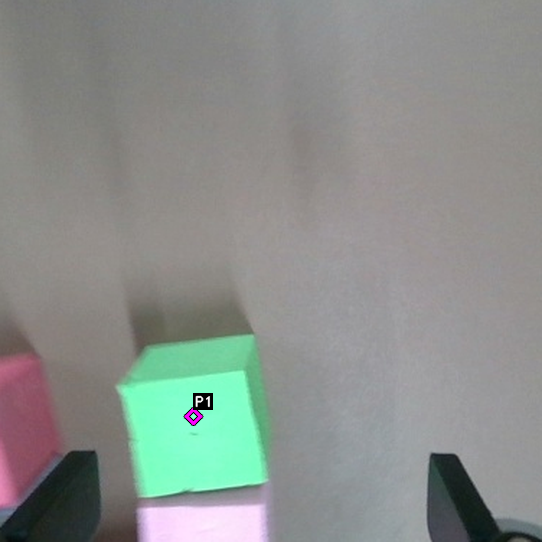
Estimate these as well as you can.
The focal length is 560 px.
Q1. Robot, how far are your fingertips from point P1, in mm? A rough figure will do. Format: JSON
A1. {"estimate_mm": 99}

